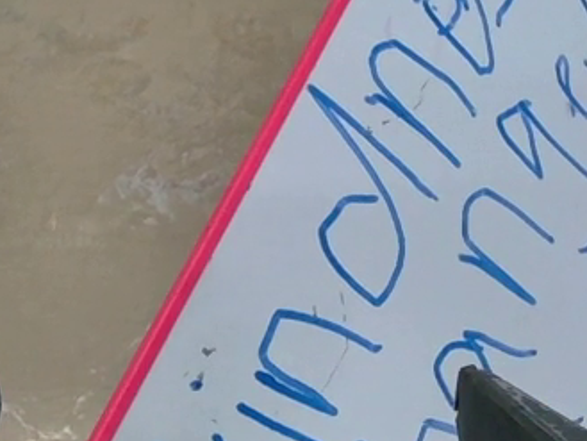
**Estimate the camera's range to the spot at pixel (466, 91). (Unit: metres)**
0.339m.

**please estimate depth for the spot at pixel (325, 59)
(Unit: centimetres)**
29.7cm.

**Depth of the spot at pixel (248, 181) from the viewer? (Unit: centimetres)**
27.6cm.

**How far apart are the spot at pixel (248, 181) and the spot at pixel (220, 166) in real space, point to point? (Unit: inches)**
8.2in.

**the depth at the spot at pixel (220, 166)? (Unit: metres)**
0.480m.

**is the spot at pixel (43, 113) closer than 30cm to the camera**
Nope.

